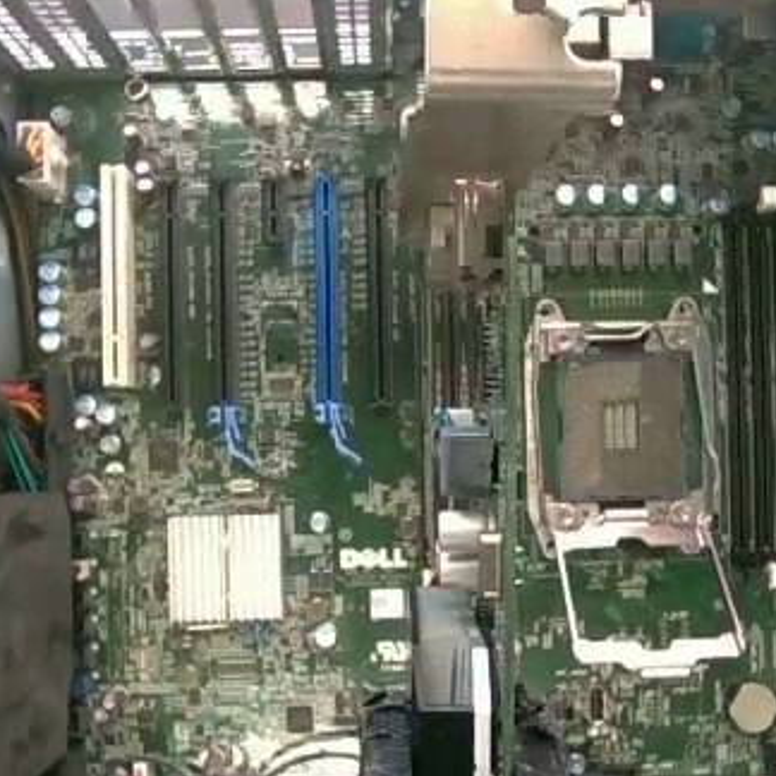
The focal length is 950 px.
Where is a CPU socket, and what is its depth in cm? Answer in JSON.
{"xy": [621, 461], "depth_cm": 37.7}
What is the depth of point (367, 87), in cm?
37.9
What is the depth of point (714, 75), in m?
0.382
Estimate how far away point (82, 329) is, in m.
0.373
